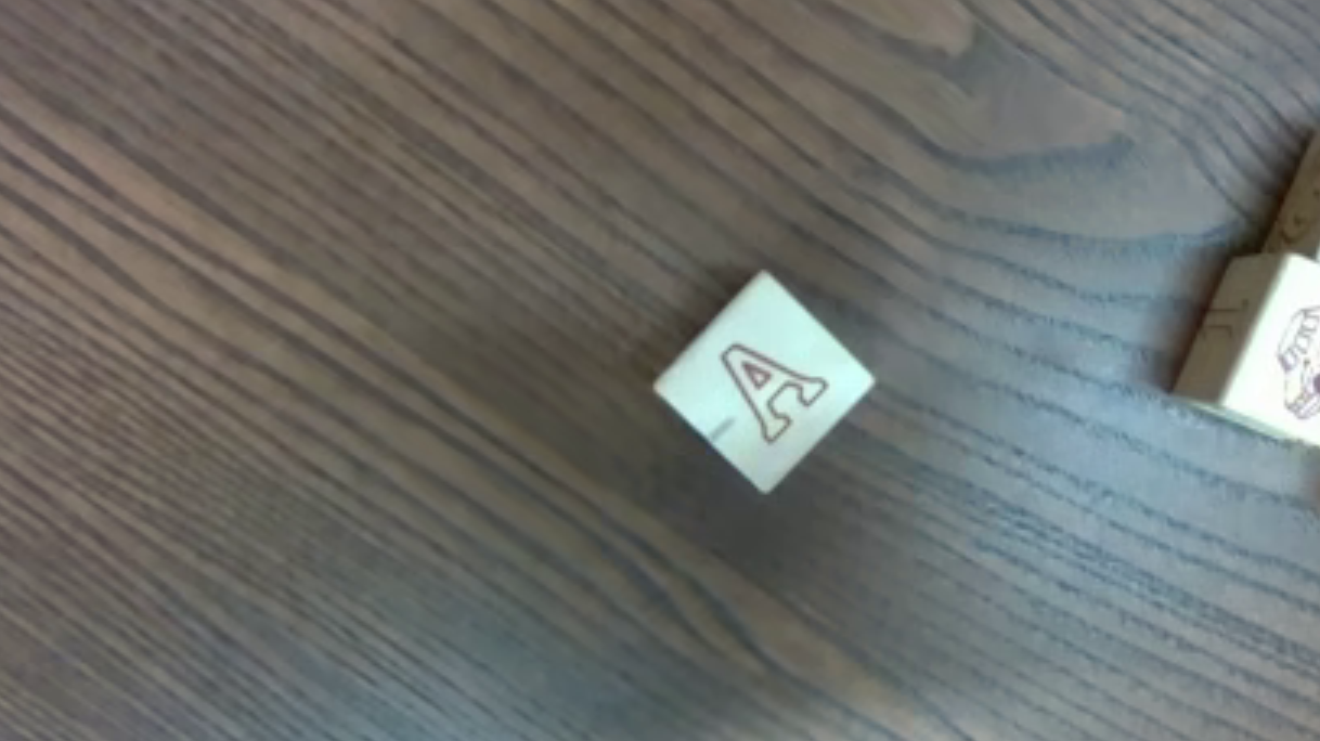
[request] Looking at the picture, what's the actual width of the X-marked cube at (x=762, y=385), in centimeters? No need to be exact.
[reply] Close to 3 cm.
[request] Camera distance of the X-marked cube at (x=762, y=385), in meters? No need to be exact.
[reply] 0.19 m from the camera.
